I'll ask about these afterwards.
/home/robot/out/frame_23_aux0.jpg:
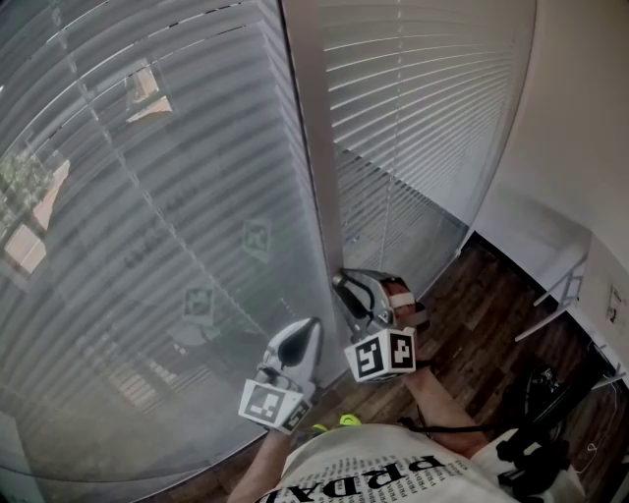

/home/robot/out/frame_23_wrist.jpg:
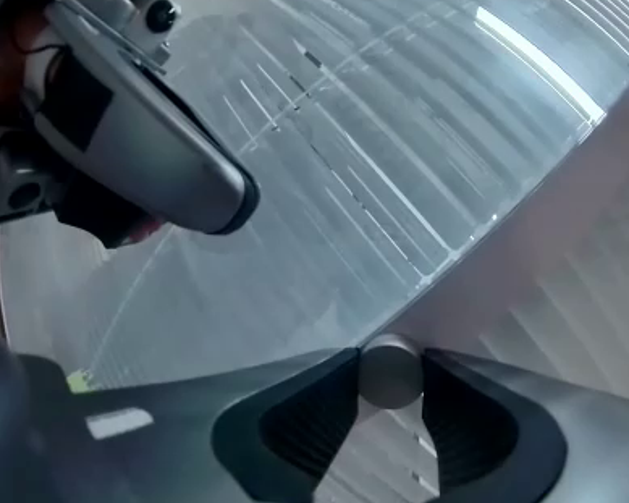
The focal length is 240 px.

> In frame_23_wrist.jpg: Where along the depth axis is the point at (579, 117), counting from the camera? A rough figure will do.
9 centimetres.
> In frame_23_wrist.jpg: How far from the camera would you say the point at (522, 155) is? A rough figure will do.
11 centimetres.
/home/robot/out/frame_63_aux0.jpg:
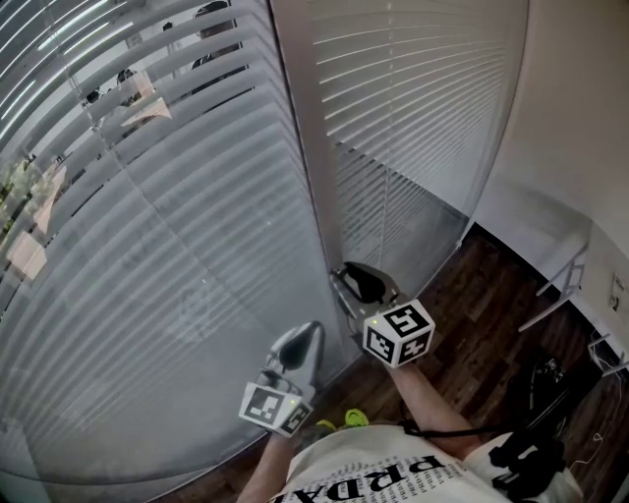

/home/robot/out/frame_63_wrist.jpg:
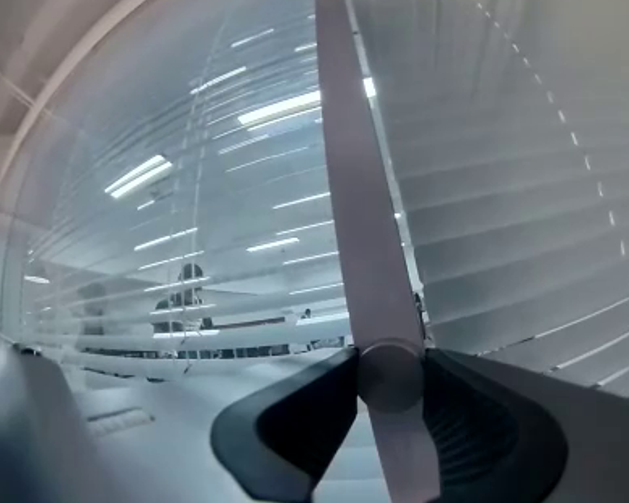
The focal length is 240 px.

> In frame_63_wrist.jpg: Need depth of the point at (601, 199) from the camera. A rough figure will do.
10 centimetres.
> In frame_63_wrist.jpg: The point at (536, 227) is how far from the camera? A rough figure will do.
12 centimetres.
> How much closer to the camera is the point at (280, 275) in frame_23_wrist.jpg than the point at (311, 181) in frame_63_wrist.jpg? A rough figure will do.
3 centimetres.
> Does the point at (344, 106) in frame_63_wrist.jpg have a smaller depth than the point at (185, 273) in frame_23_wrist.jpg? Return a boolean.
True
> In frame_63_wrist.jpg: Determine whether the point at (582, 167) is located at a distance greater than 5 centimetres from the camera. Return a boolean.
True
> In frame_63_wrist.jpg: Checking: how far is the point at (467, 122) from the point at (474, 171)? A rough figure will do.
5 centimetres.
